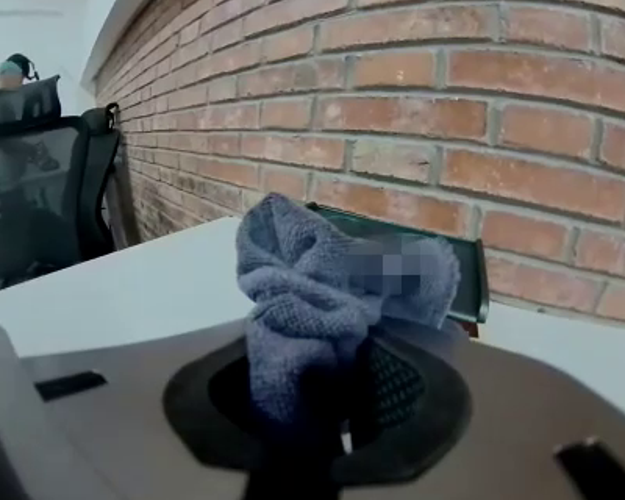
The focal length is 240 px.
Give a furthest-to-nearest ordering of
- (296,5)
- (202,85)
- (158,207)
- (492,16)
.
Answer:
(158,207) → (202,85) → (296,5) → (492,16)

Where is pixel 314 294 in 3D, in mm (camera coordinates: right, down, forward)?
(1, 16, 84)

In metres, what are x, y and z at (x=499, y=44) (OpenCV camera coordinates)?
(0.203, -0.207, 0.147)

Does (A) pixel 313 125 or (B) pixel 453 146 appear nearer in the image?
(B) pixel 453 146

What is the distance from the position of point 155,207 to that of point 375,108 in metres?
0.951

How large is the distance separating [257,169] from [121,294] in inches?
12.04

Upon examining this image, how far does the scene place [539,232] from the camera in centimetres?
20.6

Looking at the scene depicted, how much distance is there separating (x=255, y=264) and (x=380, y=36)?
31.5 centimetres

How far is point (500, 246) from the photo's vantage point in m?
0.240

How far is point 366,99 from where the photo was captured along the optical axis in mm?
261

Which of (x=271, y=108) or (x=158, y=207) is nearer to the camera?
(x=271, y=108)

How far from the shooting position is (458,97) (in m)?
0.200

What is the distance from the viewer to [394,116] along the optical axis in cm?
25.1

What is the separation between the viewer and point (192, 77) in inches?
18.06

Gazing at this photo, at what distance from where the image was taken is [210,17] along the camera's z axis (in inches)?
14.06

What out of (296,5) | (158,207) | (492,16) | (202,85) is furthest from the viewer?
(158,207)

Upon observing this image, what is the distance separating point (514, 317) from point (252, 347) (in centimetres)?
31.4

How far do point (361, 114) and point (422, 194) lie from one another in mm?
133

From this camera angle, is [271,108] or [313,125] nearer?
[313,125]

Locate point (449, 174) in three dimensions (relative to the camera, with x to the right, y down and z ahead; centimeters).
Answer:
(16.2, -8.4, 24.3)

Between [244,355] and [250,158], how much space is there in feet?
1.380

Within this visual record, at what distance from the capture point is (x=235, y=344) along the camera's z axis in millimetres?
80

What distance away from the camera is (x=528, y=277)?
0.759 feet
